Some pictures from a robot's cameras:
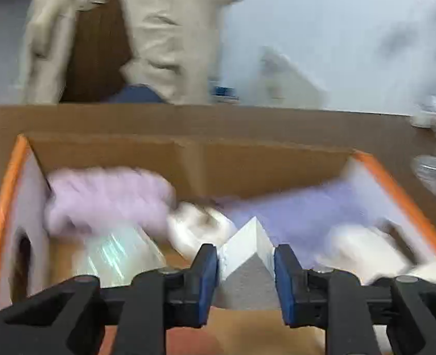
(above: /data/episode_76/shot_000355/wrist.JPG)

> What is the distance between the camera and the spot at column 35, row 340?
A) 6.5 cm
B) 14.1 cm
A
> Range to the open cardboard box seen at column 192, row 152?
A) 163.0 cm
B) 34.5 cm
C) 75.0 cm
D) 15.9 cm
B
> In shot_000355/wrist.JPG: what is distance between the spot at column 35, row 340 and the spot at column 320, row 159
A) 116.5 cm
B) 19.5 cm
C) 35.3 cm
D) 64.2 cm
C
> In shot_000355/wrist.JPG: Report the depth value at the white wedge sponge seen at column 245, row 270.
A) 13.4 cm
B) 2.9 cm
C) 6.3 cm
A
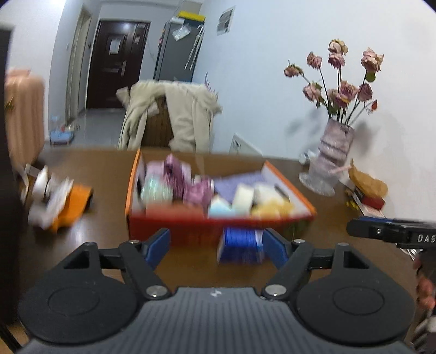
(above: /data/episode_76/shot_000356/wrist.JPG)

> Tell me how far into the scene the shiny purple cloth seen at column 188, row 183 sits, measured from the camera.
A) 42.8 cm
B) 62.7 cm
A
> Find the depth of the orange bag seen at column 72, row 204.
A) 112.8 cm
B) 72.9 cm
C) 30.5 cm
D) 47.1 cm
C
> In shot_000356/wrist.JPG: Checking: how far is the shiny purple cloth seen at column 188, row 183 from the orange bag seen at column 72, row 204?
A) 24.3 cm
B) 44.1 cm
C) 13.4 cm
A
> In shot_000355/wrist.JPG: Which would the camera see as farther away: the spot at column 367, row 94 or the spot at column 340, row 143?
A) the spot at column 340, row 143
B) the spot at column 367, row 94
B
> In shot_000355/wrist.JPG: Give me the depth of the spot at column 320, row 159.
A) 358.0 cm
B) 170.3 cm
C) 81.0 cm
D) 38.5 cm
D
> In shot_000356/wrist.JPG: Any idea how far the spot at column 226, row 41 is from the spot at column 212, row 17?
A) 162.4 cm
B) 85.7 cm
B
